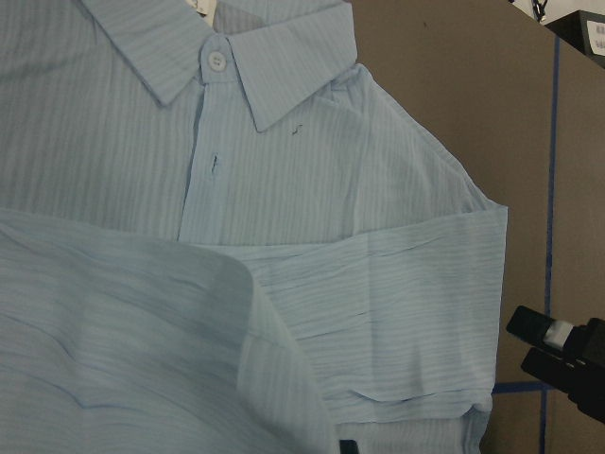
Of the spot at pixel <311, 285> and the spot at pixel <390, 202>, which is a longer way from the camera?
The spot at pixel <390, 202>
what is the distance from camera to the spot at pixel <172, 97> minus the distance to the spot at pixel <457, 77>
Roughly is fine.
-0.15 metres
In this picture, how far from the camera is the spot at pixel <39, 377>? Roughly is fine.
0.21 metres
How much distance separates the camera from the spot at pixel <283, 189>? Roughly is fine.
0.30 metres
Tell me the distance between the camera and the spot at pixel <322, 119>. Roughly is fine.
0.32 metres
